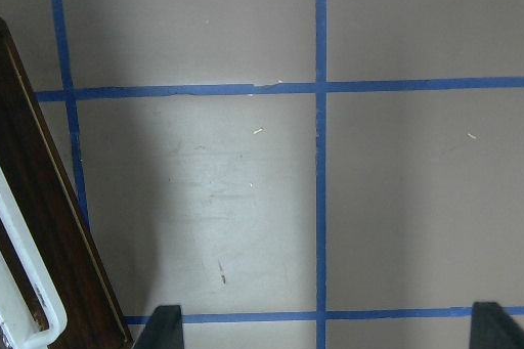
Input: Would lining up on the handle mean heading right?
Output: no
Input: Advance the TCP 7 cm along its approach direction: would it remain short of the handle?
Output: yes
